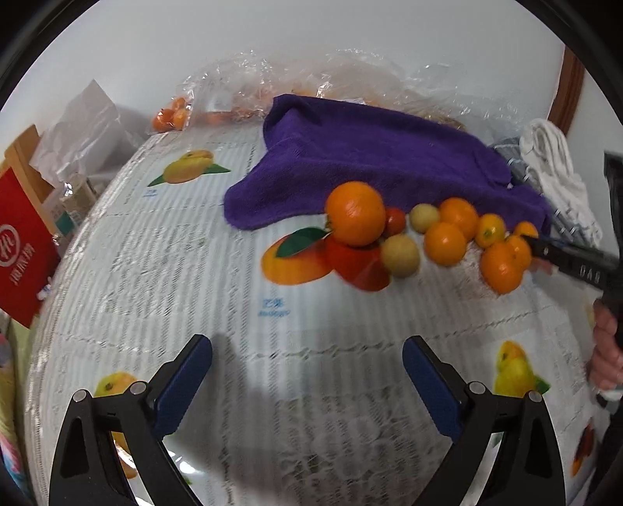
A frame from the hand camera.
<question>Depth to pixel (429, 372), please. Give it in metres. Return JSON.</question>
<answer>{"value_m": 0.080}</answer>
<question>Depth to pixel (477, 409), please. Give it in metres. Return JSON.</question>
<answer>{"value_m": 0.051}</answer>
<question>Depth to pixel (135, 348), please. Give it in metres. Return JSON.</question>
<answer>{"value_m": 0.104}</answer>
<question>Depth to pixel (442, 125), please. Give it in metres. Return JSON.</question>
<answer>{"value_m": 0.293}</answer>
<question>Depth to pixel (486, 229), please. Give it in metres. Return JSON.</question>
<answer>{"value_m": 0.157}</answer>
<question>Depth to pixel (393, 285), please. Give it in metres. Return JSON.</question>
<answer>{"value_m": 0.144}</answer>
